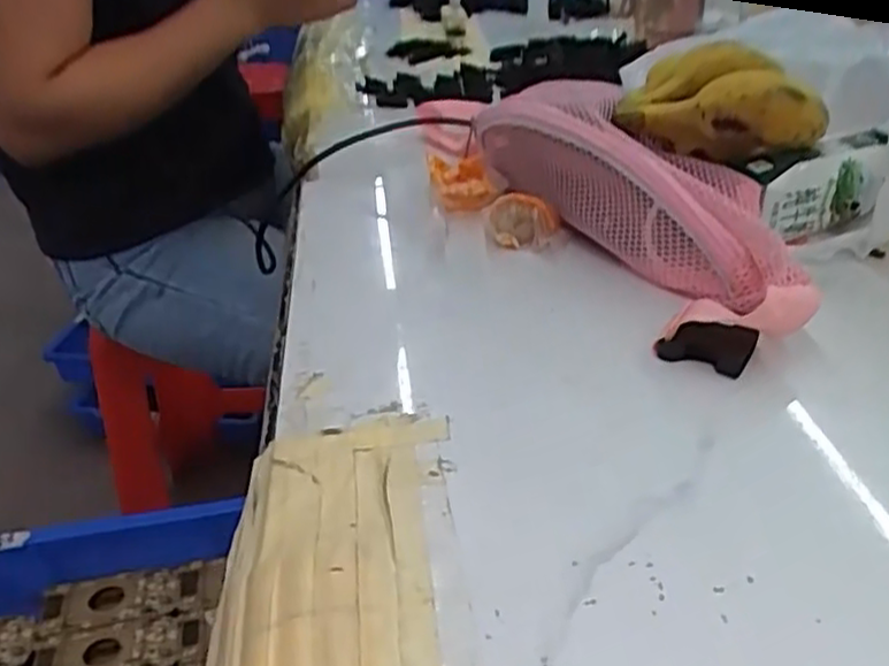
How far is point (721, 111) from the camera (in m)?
0.453
